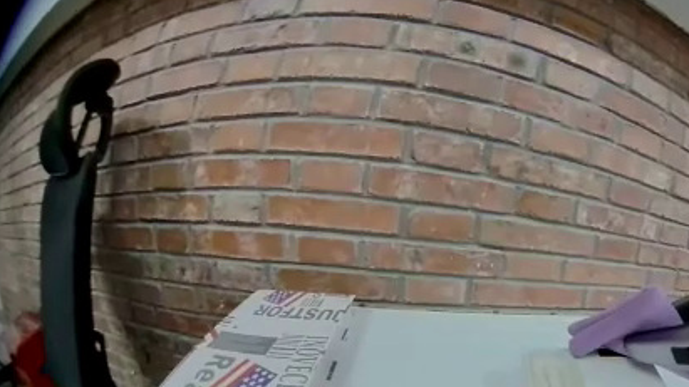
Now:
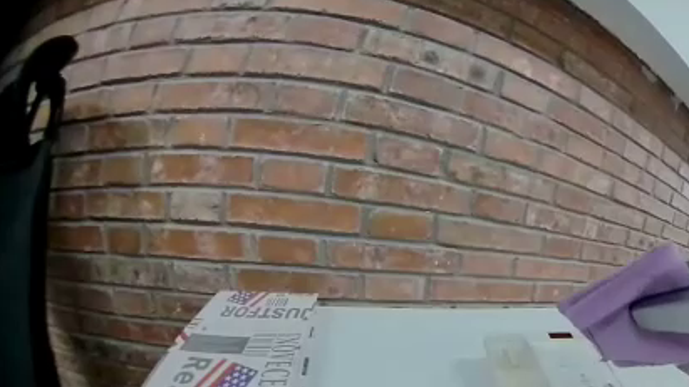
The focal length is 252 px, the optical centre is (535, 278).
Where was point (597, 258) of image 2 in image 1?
[656, 262]
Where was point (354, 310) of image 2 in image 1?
[393, 312]
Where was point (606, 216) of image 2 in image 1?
[665, 215]
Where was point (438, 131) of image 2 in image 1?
[478, 124]
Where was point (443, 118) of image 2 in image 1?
[483, 110]
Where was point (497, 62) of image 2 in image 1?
[538, 49]
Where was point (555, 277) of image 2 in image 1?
[608, 281]
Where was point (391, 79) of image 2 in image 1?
[426, 73]
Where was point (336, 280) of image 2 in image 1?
[375, 281]
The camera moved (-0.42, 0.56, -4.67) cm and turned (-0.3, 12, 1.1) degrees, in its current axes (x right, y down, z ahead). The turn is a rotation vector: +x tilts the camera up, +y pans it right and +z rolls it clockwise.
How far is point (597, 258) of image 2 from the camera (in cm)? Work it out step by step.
In image 1: (656, 262)
Lens distortion: too large to triangulate
Estimated depth ≈ 69.3 cm
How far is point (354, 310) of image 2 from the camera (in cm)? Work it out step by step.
In image 1: (393, 312)
Lens distortion: too large to triangulate
Estimated depth ≈ 38.8 cm
